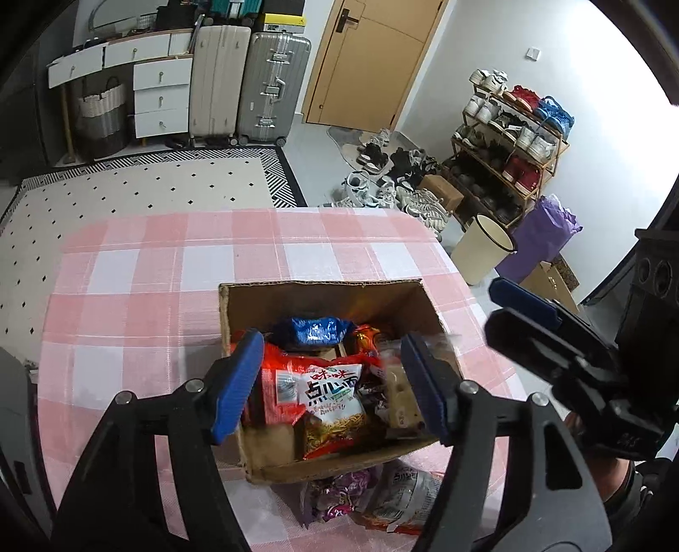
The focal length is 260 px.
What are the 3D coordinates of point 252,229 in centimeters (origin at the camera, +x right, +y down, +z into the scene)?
(-15.1, -7.1, 46.9)

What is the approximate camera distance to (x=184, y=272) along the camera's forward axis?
36.3cm

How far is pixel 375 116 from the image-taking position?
8.672 feet

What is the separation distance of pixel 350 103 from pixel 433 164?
3.934 ft

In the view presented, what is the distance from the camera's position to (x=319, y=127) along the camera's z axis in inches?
97.00

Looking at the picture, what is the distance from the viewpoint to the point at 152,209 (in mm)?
1140

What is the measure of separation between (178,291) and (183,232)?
12.9 cm

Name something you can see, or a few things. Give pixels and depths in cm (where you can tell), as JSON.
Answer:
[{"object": "red noodle-snack packet", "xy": [335, 404], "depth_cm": 24.7}, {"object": "blue packet", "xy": [311, 330], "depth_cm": 29.4}, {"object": "purple packet", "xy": [335, 495]}]

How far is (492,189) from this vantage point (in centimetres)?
160.0

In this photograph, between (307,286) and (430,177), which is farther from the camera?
(430,177)

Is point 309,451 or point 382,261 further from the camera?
point 382,261

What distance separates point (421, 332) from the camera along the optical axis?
30.3cm

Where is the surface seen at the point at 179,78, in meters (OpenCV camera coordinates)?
(-1.095, -1.343, 1.249)

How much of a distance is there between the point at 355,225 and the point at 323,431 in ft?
1.408

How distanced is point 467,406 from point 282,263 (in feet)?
1.296

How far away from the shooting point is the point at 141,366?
25.1 centimetres

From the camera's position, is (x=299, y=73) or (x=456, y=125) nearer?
(x=299, y=73)

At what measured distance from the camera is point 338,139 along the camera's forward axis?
229.6 centimetres
